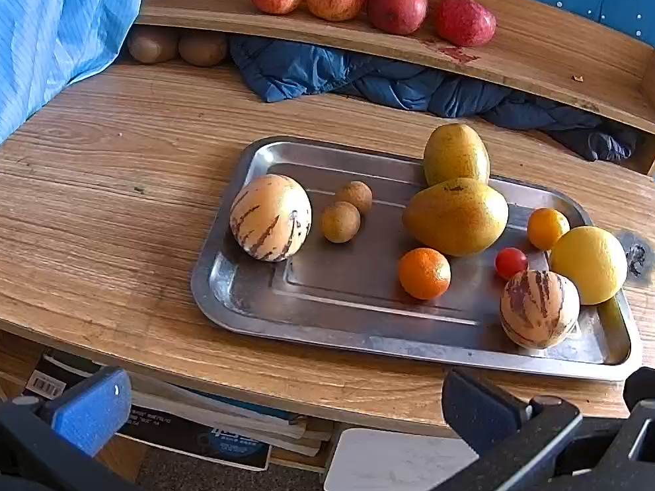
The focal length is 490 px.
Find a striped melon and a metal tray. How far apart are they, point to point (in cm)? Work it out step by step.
Striped melon: at (273, 207), depth ≈ 28.8 cm
Metal tray: at (339, 297), depth ≈ 30.5 cm
Gap across the image ≈ 6.8 cm
Depth gap = 30.5 - 28.8 = 1.7 cm
Total distance = √(gap across the image² + depth gap²) = √(6.8² + 1.7²) = 7.0 cm
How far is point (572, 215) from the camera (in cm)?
37.8
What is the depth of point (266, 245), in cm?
29.5
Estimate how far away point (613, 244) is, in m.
0.287
